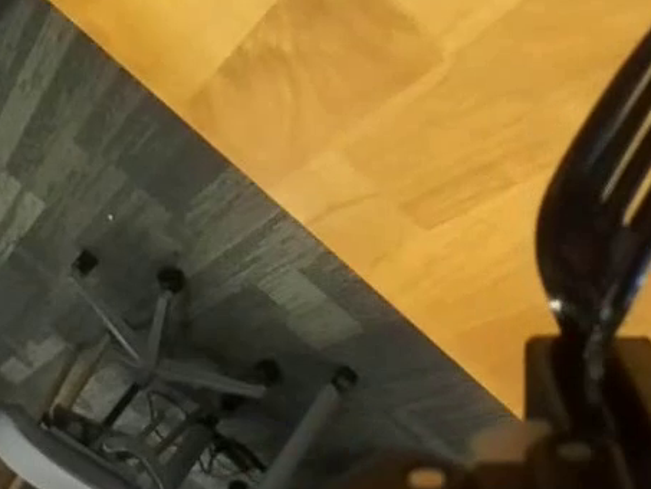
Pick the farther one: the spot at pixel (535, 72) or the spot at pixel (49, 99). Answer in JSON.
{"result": "spot at pixel (49, 99)"}
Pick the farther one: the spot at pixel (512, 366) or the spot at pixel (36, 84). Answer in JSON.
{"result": "spot at pixel (36, 84)"}
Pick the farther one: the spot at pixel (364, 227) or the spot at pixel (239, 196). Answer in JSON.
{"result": "spot at pixel (239, 196)"}
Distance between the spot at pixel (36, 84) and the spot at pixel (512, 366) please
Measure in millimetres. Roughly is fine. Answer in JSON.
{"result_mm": 1970}
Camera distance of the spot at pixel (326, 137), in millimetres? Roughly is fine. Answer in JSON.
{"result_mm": 618}
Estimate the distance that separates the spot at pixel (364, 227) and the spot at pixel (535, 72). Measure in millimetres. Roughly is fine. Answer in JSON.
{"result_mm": 210}
